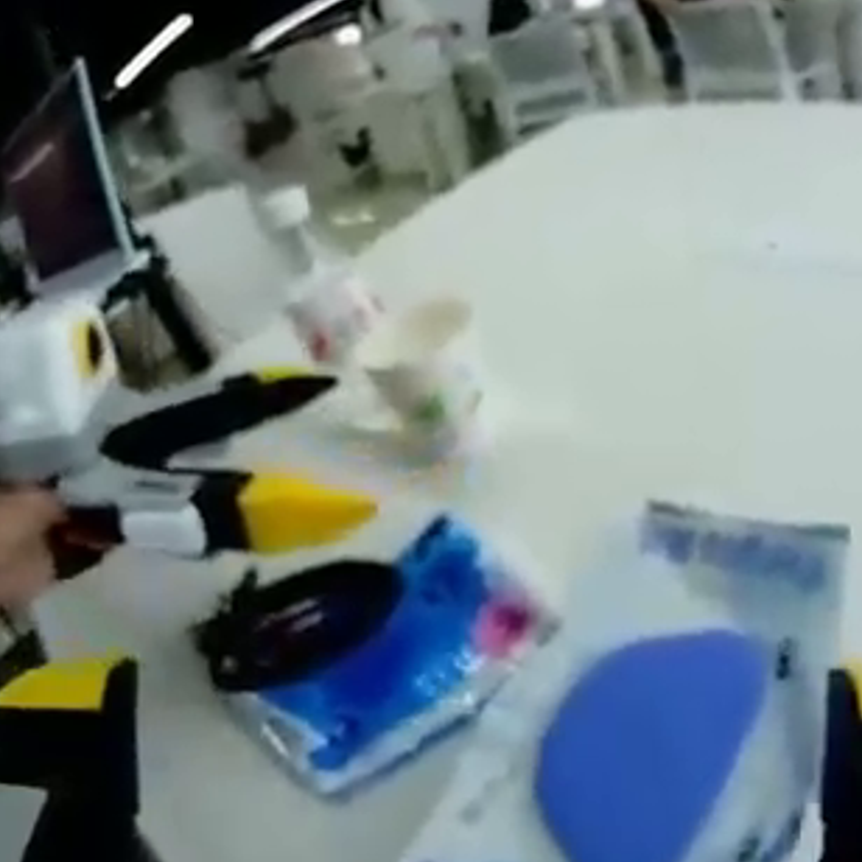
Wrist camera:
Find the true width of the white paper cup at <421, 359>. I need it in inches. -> 2.3 in
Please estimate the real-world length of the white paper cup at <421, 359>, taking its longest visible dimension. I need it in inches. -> 3.7 in
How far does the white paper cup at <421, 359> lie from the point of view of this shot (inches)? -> 12.6 in
